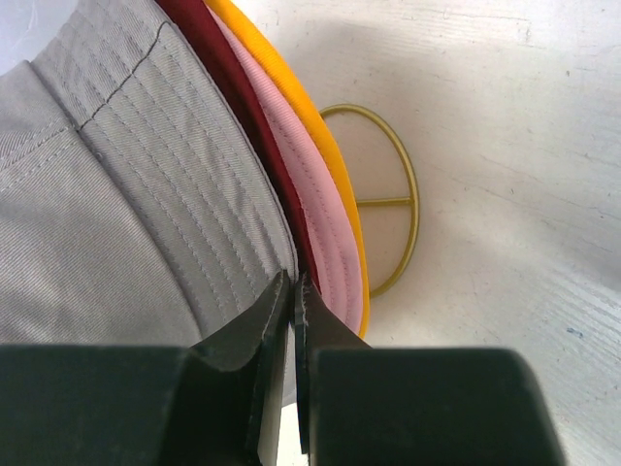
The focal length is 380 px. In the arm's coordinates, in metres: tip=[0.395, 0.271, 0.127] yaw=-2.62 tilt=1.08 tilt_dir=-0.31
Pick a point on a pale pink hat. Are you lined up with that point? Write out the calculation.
Pale pink hat: pixel (320, 233)
Spot straight below the gripper: (331, 273)
Offset right in the picture ≈ 0.002 m
Offset up in the picture ≈ 0.019 m
Picture right, in the arm's axes = (cos(yaw), sin(yaw)) = (cos(-2.62), sin(-2.62)) = (-0.867, -0.498)
Picture up, in the arm's axes = (-sin(yaw), cos(yaw)) = (0.498, -0.867)
Move = offset right * picture right + offset up * picture up = 0.002 * (-0.867, -0.498) + 0.019 * (0.498, -0.867) = (0.008, -0.017) m
New position = tip + move = (0.395, 0.271) + (0.008, -0.017) = (0.403, 0.254) m
Distance to move = sqrt(0.008^2 + (-0.017)^2) = 0.019 m
Lined up (within 0.02 m)? 0.019 < 0.02, so yes
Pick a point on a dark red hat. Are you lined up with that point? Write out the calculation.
Dark red hat: pixel (231, 87)
Spot straight below the gripper: (331, 273)
Offset right in the picture ≈ -0.014 m
Offset up in the picture ≈ 0.072 m
Picture right, in the arm's axes = (cos(yaw), sin(yaw)) = (cos(-2.62), sin(-2.62)) = (-0.867, -0.498)
Picture up, in the arm's axes = (-sin(yaw), cos(yaw)) = (0.498, -0.867)
Move = offset right * picture right + offset up * picture up = -0.014 * (-0.867, -0.498) + 0.072 * (0.498, -0.867) = (0.048, -0.055) m
New position = tip + move = (0.395, 0.271) + (0.048, -0.055) = (0.443, 0.216) m
Distance to move = sqrt(0.048^2 + (-0.055)^2) = 0.073 m
Lined up (within 0.02 m)? 0.073 >= 0.02, so no
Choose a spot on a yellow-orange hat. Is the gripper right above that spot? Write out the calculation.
Yellow-orange hat: pixel (325, 146)
Spot straight below the gripper: (331, 273)
Offset right in the picture ≈ 0.008 m
Offset up in the picture ≈ 0.052 m
Picture right, in the arm's axes = (cos(yaw), sin(yaw)) = (cos(-2.62), sin(-2.62)) = (-0.867, -0.498)
Picture up, in the arm's axes = (-sin(yaw), cos(yaw)) = (0.498, -0.867)
Move = offset right * picture right + offset up * picture up = 0.008 * (-0.867, -0.498) + 0.052 * (0.498, -0.867) = (0.019, -0.049) m
New position = tip + move = (0.395, 0.271) + (0.019, -0.049) = (0.414, 0.222) m
Distance to move = sqrt(0.019^2 + (-0.049)^2) = 0.053 m
Lined up (within 0.02 m)? 0.053 >= 0.02, so no
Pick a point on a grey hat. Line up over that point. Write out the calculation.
Grey hat: pixel (97, 194)
Spot straight below the gripper: (331, 273)
Offset right in the picture ≈ -0.066 m
Offset up in the picture ≈ 0.032 m
Picture right, in the arm's axes = (cos(yaw), sin(yaw)) = (cos(-2.62), sin(-2.62)) = (-0.867, -0.498)
Picture up, in the arm's axes = (-sin(yaw), cos(yaw)) = (0.498, -0.867)
Move = offset right * picture right + offset up * picture up = -0.066 * (-0.867, -0.498) + 0.032 * (0.498, -0.867) = (0.073, 0.005) m
New position = tip + move = (0.395, 0.271) + (0.073, 0.005) = (0.468, 0.276) m
Distance to move = sqrt(0.073^2 + 0.005^2) = 0.073 m
Lined up before the move (within 0.02 m)? 0.073 >= 0.02, so no
